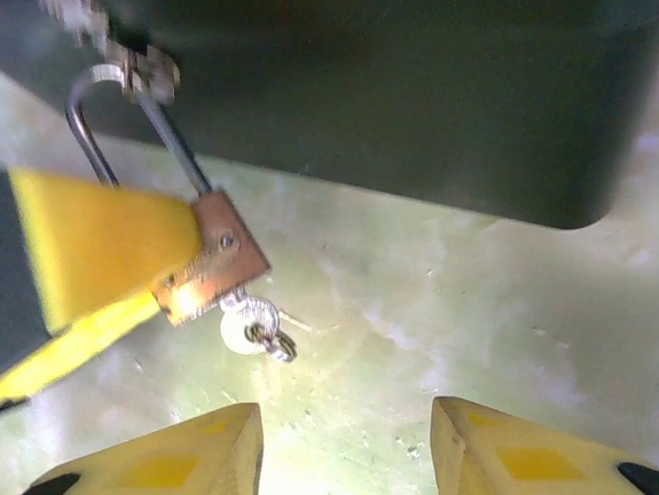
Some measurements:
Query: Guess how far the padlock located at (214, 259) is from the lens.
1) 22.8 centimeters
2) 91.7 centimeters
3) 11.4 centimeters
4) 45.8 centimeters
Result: 3
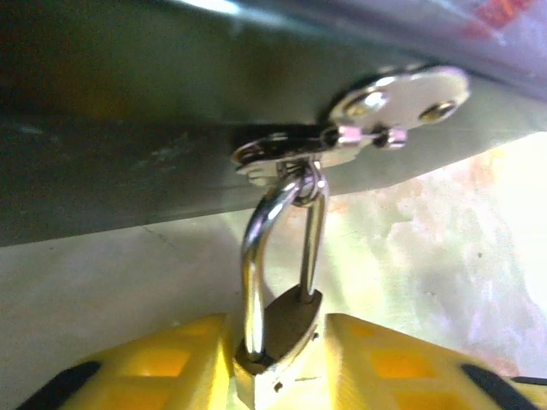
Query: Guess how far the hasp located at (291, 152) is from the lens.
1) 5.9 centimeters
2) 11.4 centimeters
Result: 1
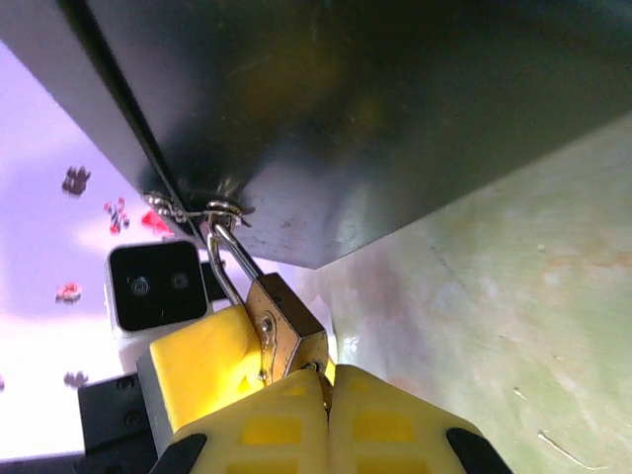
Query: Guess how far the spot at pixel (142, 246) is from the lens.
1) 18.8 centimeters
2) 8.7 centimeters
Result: 1
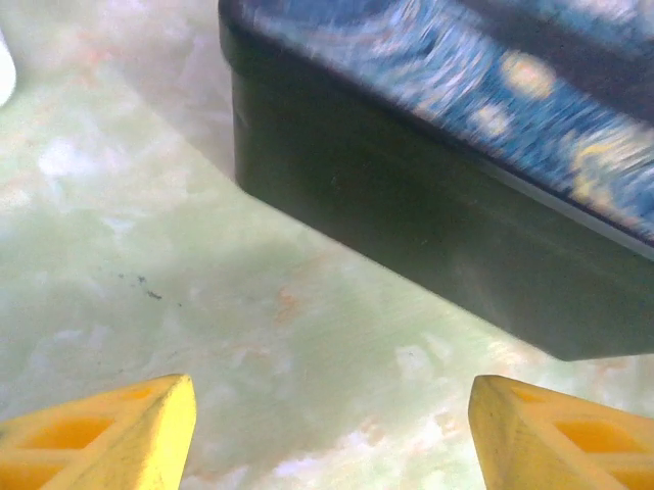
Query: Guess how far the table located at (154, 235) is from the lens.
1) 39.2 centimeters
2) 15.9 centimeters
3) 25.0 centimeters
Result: 2
